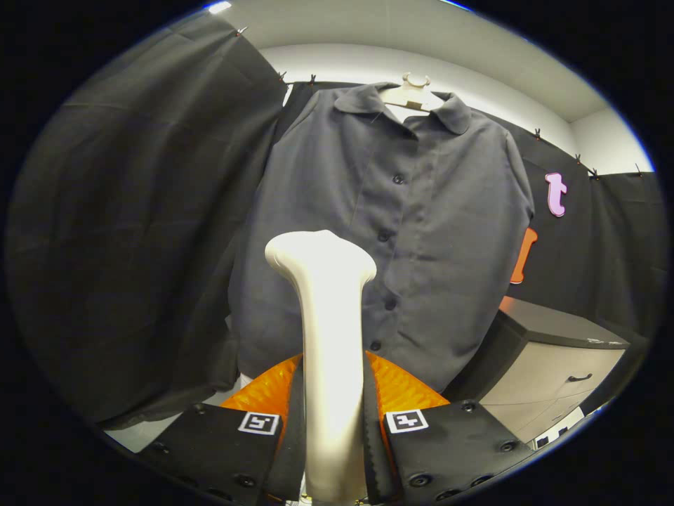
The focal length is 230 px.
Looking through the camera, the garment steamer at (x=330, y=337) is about 11.3 centimetres away.
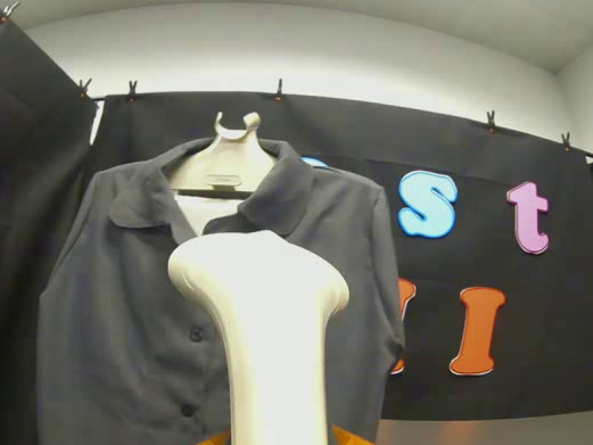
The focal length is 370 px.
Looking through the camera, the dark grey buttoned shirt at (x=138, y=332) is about 38.5 centimetres away.
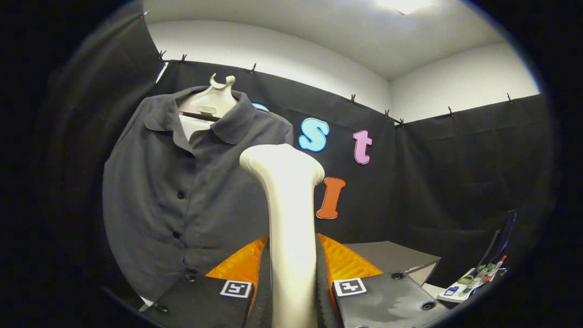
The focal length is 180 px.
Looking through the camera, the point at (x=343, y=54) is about 230.6 centimetres away.
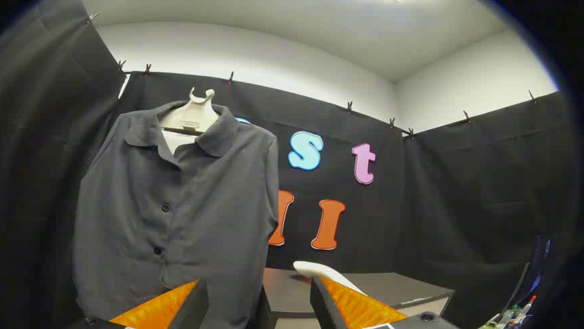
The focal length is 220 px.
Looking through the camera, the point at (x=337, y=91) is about 245.3 centimetres away.
